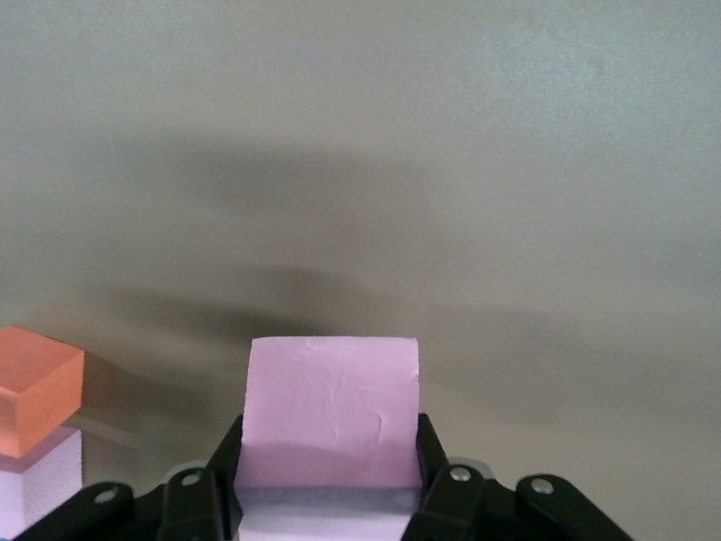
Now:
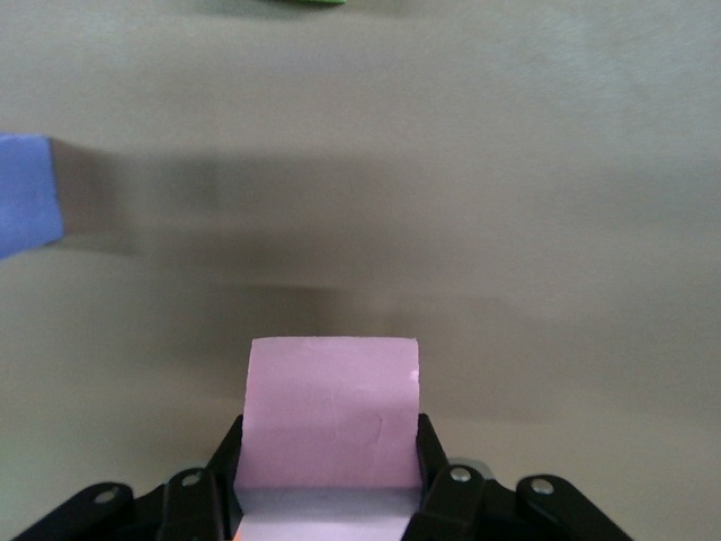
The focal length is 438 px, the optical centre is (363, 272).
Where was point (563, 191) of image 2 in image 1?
[249, 112]
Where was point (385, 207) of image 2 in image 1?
[107, 111]
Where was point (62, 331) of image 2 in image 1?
out of view
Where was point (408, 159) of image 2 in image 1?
[122, 68]
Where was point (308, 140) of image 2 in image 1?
[37, 38]
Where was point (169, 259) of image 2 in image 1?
out of view
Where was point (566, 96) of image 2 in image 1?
[244, 26]
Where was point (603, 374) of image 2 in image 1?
[296, 288]
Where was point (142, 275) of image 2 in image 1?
out of view
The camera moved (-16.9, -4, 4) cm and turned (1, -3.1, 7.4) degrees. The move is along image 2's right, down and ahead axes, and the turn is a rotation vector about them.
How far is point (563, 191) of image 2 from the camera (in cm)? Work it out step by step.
Same point in image 1: (249, 112)
Lens distortion: small
Without the rotation = (249, 112) rotated by (-1, 3.1, -7.4) degrees = (256, 137)
Shift in x = 256 - 563 = -307 px
Pixels from centre = 256 - 363 = -107 px
Depth = (focal length · move right - pixels from centre · move ahead) / shift = (438 · (-16.9) - (-107) · 4) / (-307) = (-7402.2 - (-428)) / (-307) = -6974.2 / (-307) = 22.7 cm
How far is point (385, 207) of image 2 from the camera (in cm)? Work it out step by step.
Same point in image 1: (107, 111)
Lens distortion: small
Without the rotation = (107, 111) rotated by (-1, 3.1, -7.4) degrees = (122, 156)
Shift in x = 122 - 385 = -263 px
Pixels from centre = 122 - 363 = -241 px
Depth = (focal length · move right - pixels from centre · move ahead) / shift = (438 · (-16.9) - (-241) · 4) / (-263) = (-7402.2 - (-964)) / (-263) = -6438.2 / (-263) = 24.5 cm
